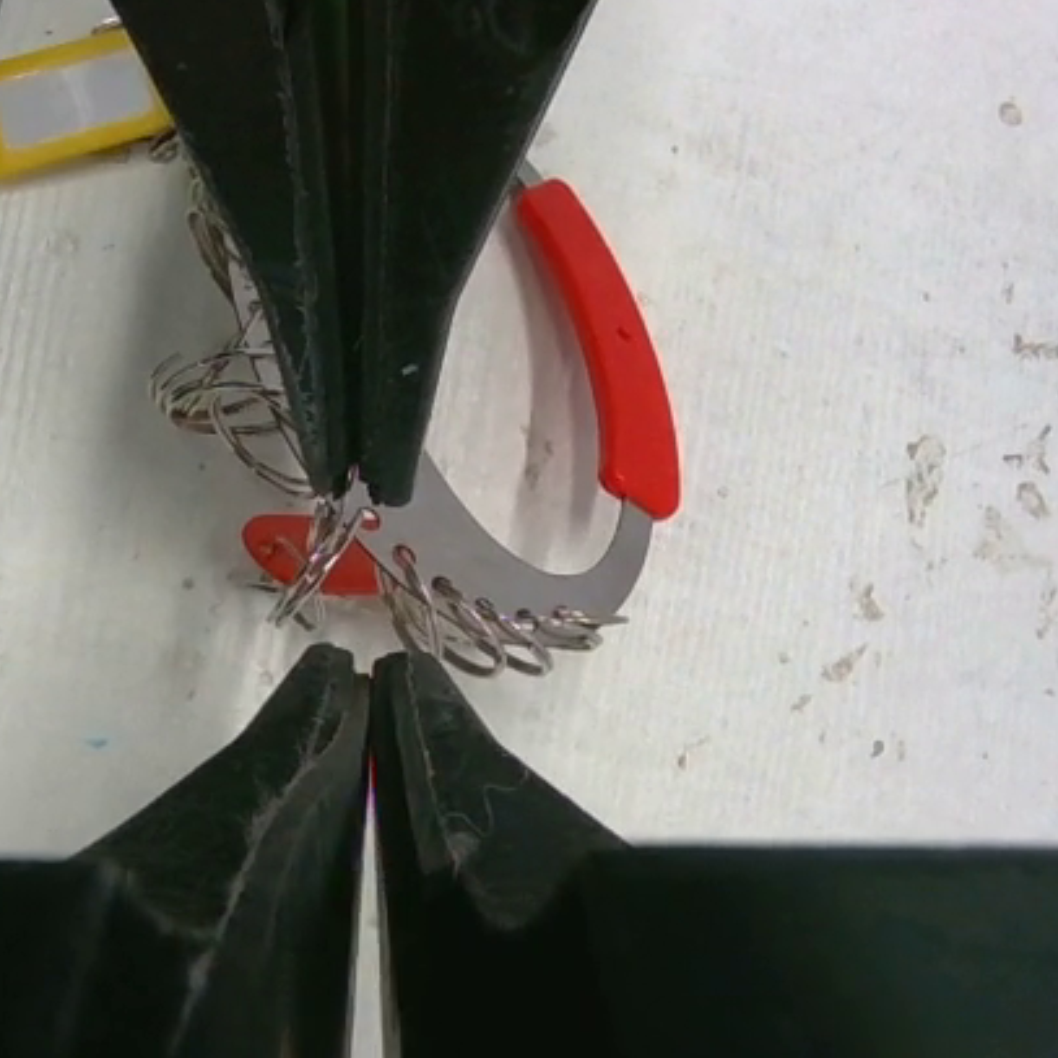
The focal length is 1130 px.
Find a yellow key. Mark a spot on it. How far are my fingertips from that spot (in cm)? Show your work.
Where the fingertips would meet: at (366, 675), depth ≈ 14.9 cm
Yellow key: at (50, 107), depth ≈ 22.2 cm
Forward = object depth − fingertip depth = 22.2 − 14.9 = 7.3 cm
Right of the fingertips ≈ -6.4 cm
Down from the fingertips ≈ -10.3 cm
Distance = √(forward² + right² + down²) = √(7.3² + (-6.4)² + (-10.3)²) = 14.2 cm
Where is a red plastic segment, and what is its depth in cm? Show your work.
Position in the image: (638, 453)
Opposite edges: (555, 180), (659, 518)
Apparent size = √((659 − 555)² + (518 − 180)²) = 354 px
Actual size ≈ 7.6 cm
Distance from the camera = focal length × actual size ÷ apparent size = 1130 × 7.6 ÷ 354 = 24.3 cm
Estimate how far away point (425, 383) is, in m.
0.136
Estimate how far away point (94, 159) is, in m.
0.224
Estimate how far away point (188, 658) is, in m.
0.220
